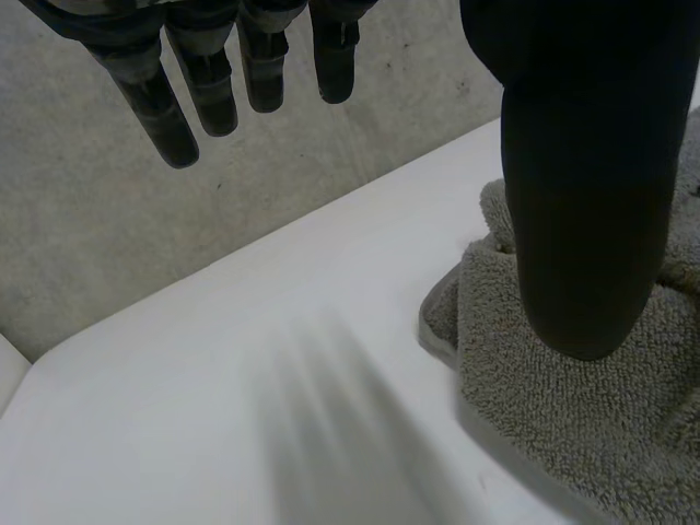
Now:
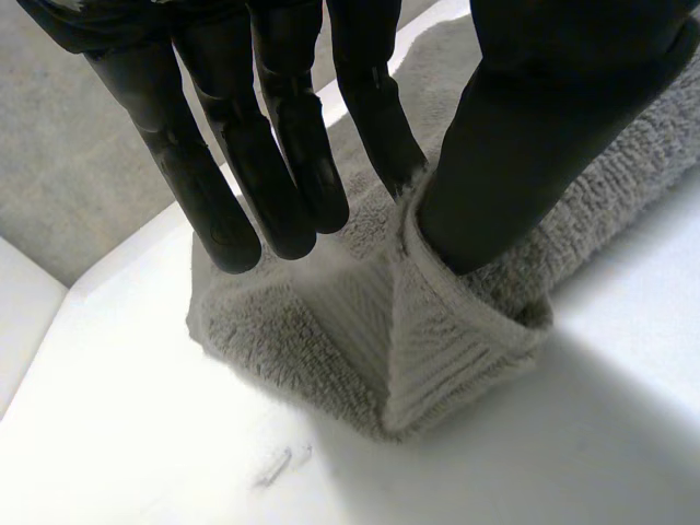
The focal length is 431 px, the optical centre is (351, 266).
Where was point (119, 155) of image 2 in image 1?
[115, 240]
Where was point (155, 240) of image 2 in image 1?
[134, 335]
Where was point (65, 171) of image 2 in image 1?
[56, 248]
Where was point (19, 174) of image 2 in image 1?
[8, 245]
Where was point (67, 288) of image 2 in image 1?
[30, 363]
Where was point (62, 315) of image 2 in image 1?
[19, 405]
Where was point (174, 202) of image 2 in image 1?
[160, 291]
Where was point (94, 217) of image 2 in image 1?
[76, 294]
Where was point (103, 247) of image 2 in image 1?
[77, 324]
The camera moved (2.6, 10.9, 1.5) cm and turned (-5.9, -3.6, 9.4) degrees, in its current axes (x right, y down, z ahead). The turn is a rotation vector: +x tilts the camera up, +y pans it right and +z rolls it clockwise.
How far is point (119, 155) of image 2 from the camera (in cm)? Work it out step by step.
In image 1: (115, 240)
Lens distortion: small
Without the rotation = (115, 240) rotated by (5.9, 3.6, -9.4) degrees = (143, 233)
Parallax in y = 233 − 155 = 78 px
Pixels from centre = 233 − 266 = -33 px
Depth = (focal length × move down − pixels from centre × move ahead) ÷ parallax = (431 × 10.9 − (-33) × 1.5) ÷ 78 = (4697.9 − (-49.5)) ÷ 78 = 4747.4 ÷ 78 = 60.9 cm
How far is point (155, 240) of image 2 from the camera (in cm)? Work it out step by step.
In image 1: (134, 335)
Lens distortion: small
Without the rotation = (134, 335) rotated by (5.9, 3.6, -9.4) degrees = (180, 320)
Parallax in y = 320 − 240 = 80 px
Pixels from centre = 320 − 266 = 54 px
Depth = (focal length × move down − pixels from centre × move ahead) ÷ parallax = (431 × 10.9 − 54 × 1.5) ÷ 80 = (4697.9 − 81) ÷ 80 = 4616.9 ÷ 80 = 57.7 cm
